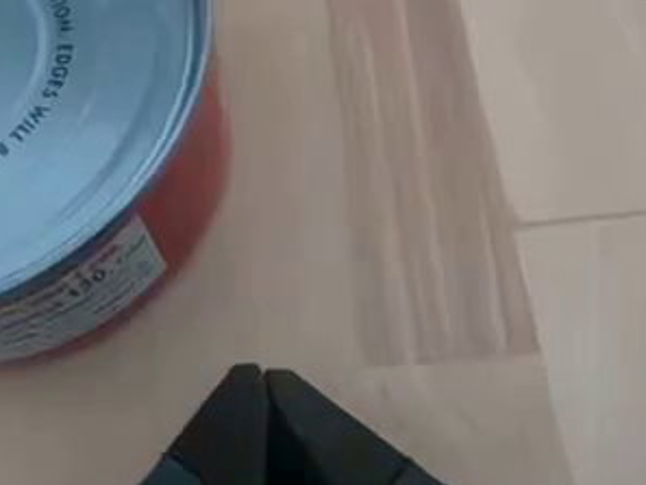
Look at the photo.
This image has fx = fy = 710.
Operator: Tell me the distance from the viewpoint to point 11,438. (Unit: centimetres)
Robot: 10cm
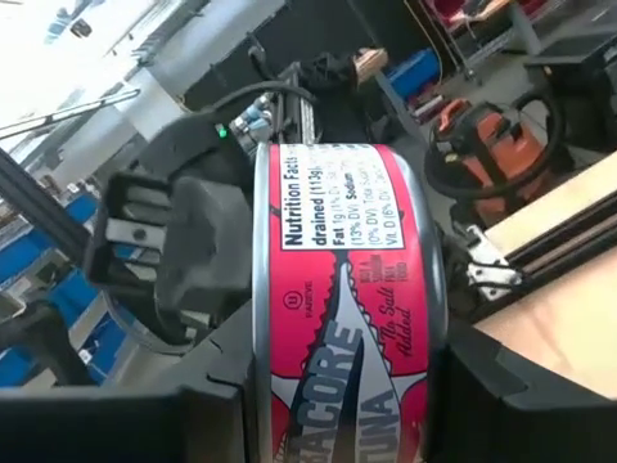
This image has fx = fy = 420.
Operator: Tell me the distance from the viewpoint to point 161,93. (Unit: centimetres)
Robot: 432cm
